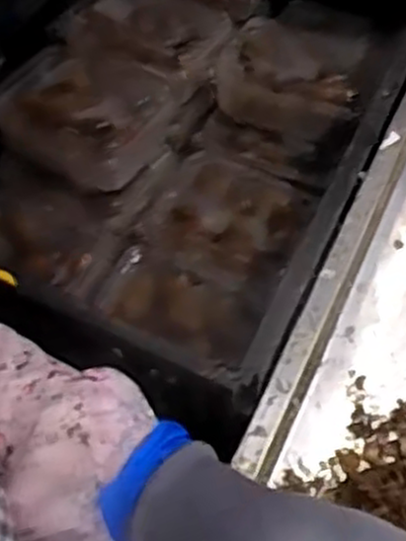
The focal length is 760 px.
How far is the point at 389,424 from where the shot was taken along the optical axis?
57.2 cm

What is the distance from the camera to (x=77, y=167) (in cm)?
70.3

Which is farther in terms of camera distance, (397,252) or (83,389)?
(397,252)

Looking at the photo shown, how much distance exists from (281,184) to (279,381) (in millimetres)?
271

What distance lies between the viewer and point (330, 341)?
598 mm

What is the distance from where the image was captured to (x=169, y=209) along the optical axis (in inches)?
30.07

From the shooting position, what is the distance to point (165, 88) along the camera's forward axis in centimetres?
73.7

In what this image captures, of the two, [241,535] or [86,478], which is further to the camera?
[86,478]

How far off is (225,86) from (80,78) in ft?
0.488

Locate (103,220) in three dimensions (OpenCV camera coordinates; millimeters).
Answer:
(-97, -49, 743)

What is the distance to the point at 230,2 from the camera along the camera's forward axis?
2.682 ft

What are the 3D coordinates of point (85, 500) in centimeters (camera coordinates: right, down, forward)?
(-5.0, 9.6, 33.7)

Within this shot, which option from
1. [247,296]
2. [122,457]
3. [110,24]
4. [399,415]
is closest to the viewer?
[122,457]

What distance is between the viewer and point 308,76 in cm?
74.5

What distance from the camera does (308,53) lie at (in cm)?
75.8

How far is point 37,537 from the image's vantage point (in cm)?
35.3

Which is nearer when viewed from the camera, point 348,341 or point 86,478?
point 86,478

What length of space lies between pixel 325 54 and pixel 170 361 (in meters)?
0.406

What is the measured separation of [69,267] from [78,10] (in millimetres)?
292

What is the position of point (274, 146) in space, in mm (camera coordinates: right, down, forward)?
(74, -129, 780)

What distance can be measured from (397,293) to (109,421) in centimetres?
34.7

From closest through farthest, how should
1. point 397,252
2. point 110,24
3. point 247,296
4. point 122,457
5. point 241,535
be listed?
point 241,535
point 122,457
point 397,252
point 247,296
point 110,24

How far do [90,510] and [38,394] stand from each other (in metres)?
0.056
